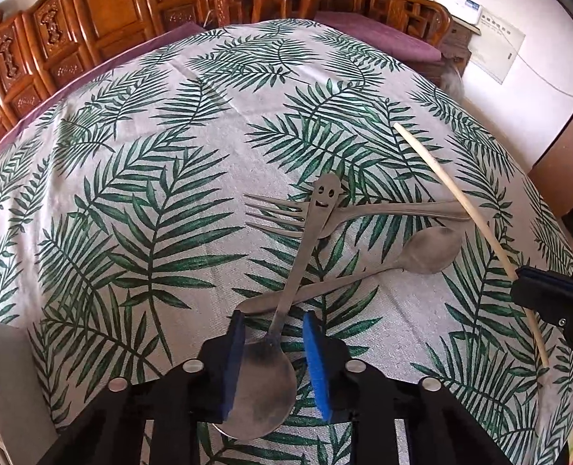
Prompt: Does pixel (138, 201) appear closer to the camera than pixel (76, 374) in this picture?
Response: Nope.

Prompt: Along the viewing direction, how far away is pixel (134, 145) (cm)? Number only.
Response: 18.6

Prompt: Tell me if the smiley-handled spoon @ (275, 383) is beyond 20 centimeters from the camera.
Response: Nope.

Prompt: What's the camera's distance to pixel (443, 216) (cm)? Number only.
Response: 16.3

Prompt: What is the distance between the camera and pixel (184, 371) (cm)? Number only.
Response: 6.8

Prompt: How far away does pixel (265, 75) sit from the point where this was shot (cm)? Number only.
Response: 24.5

